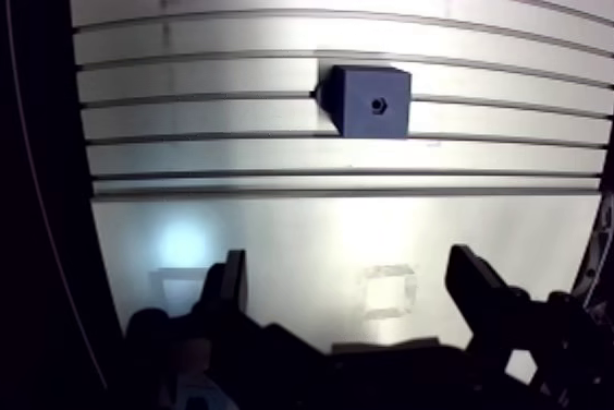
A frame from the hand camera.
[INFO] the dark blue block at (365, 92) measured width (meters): 0.08
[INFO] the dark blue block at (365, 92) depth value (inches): 17
